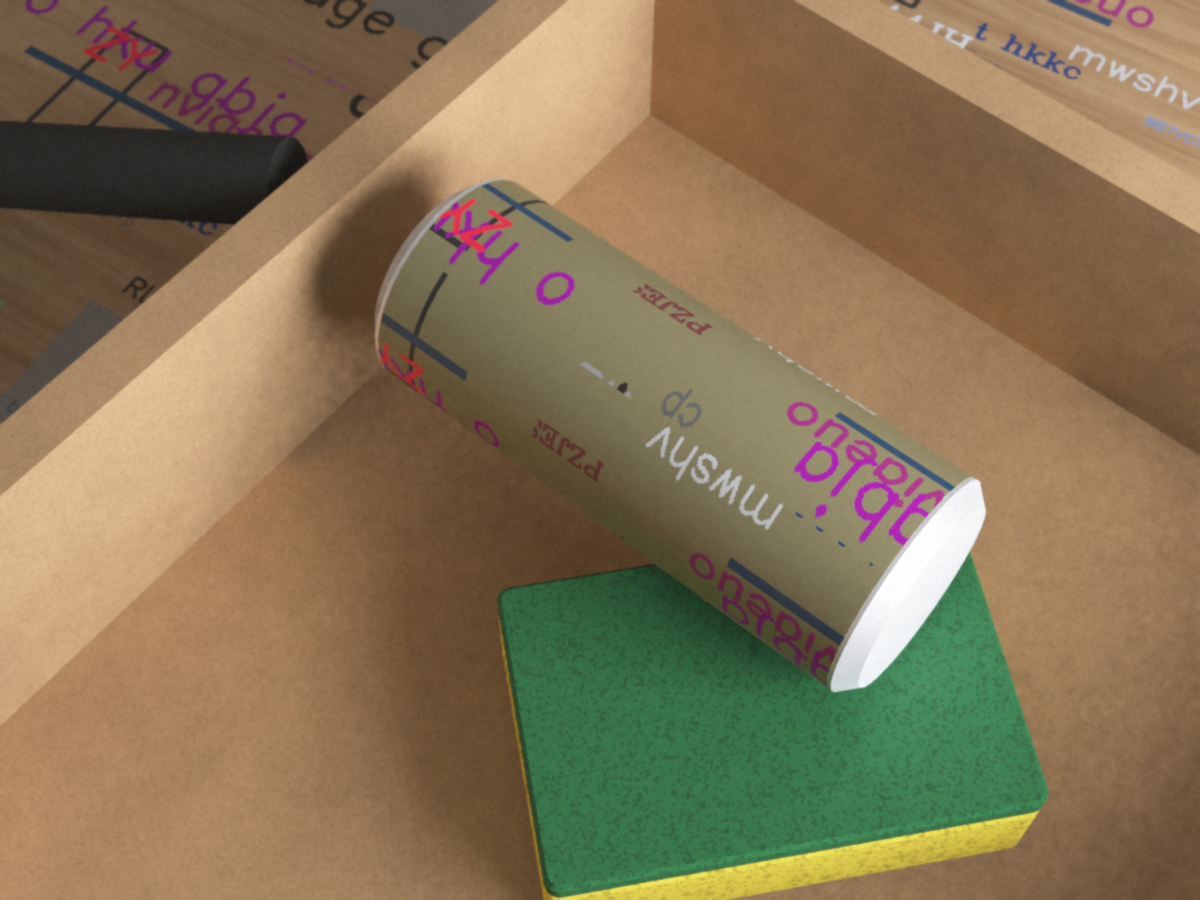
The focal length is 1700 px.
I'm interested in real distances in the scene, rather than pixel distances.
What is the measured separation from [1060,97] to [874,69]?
11.0 centimetres

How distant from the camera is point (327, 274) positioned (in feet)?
1.314

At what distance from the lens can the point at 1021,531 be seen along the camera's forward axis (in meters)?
0.425

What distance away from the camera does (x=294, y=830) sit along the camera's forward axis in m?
0.386

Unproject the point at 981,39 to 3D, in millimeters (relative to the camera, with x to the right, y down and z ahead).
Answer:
(115, -124, 513)

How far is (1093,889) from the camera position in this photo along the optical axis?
37.9 centimetres

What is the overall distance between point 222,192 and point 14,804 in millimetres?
148

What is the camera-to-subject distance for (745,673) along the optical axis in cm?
37.1

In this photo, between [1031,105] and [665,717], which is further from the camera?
[1031,105]

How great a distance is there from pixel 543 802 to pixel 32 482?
0.125 meters

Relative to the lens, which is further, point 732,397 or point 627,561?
point 627,561

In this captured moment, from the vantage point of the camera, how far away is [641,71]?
1.553 ft

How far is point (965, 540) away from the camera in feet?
1.162

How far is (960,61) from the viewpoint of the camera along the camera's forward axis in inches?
16.07

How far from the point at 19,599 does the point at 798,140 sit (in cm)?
23.0

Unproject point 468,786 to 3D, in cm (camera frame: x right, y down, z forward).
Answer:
(-3.0, 7.7, 39.1)

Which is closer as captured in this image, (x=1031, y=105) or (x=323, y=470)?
(x=1031, y=105)
